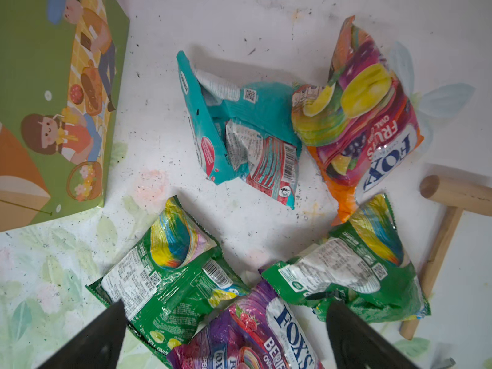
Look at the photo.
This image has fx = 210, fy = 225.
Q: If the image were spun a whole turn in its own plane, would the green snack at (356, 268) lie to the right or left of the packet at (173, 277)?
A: Right
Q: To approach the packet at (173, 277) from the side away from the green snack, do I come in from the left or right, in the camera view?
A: Left
